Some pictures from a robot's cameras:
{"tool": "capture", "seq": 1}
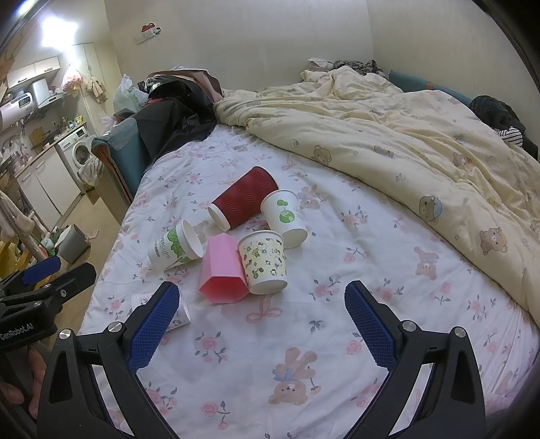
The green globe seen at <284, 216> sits 330 mm from the camera.
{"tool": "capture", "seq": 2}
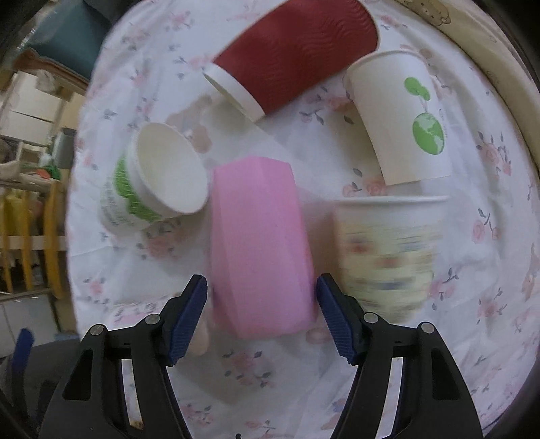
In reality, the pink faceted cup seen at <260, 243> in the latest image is 55 mm wide.
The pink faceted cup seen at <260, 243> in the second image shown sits 100 mm from the camera.
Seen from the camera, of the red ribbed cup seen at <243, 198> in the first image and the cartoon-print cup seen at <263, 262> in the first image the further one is the red ribbed cup.
